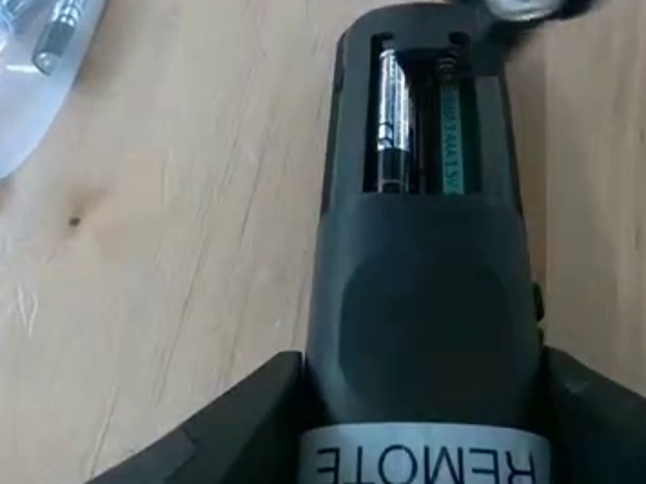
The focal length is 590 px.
Operator: Determine, in the wrist camera frame, whether the TCP must shift up or down to point straight at the black remote @ (427, 290).
Robot: Up from the camera's view.
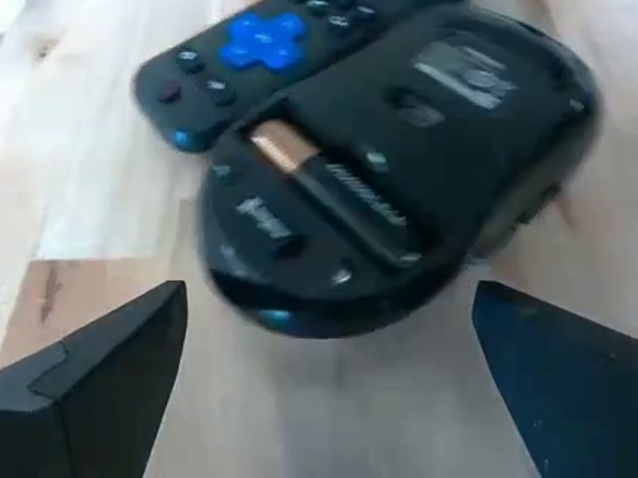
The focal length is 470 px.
Operator: Determine, in the wrist camera frame, whether the TCP must shift up or down to point straight at the computer mouse.
Robot: Up from the camera's view.
